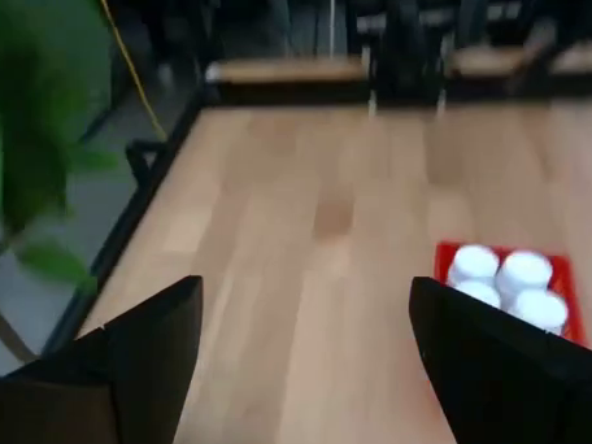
Query: Looking at this photo, what's the depth of the basket at (564, 278)?
Result: About 45 centimeters
Query: In this picture, how far from the camera is the surface at (334, 118)?
Result: About 72 centimeters
Query: Report the depth value at the surface at (567, 162).
Result: About 59 centimeters
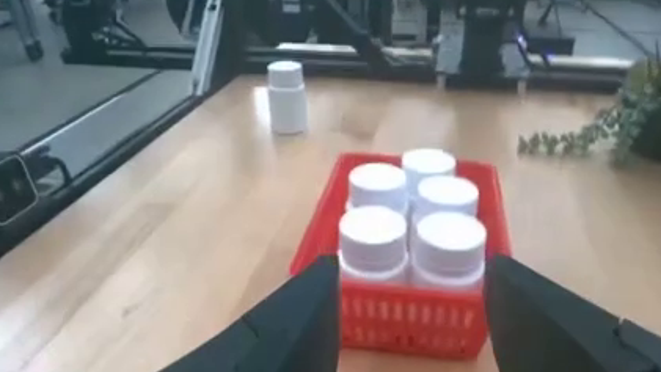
Query: Looking at this photo, what's the depth of the small trailing plant at (620, 127)?
Result: About 49 centimeters
Query: In this picture, how far from the camera is the surface at (343, 112)?
Result: About 61 centimeters
Query: Report the depth value at the surface at (473, 55).
Result: About 68 centimeters
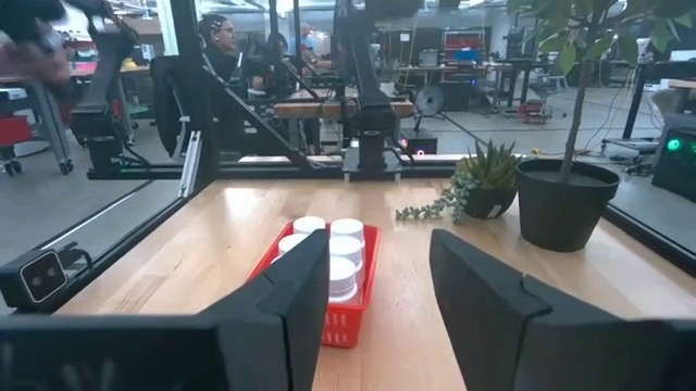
Query: Looking at this photo, what's the depth of the surface at (493, 93)?
Result: About 426 centimeters
Query: In this picture, how far from the camera is the basket at (342, 324)?
Result: About 28 centimeters
Query: Report the depth value at the surface at (17, 181).
Result: About 316 centimeters
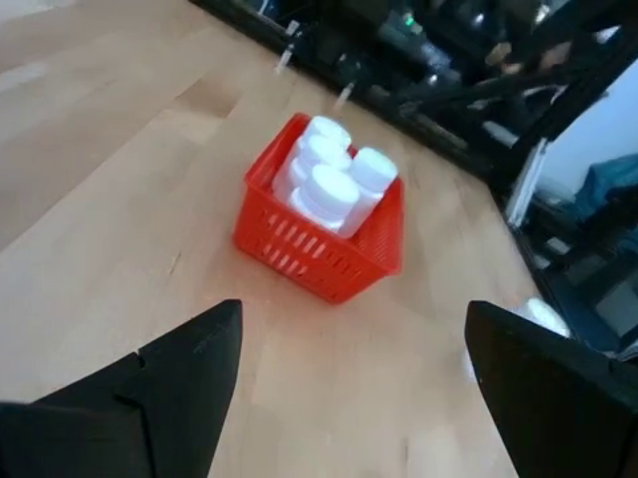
Query: Looking at this photo, what's the depth of the red basket at (319, 252)?
Result: About 28 centimeters
Query: In this picture, how far from the camera is the surface at (87, 104)?
Result: About 33 centimeters
Query: Report the depth value at the surface at (491, 92).
Result: About 69 centimeters
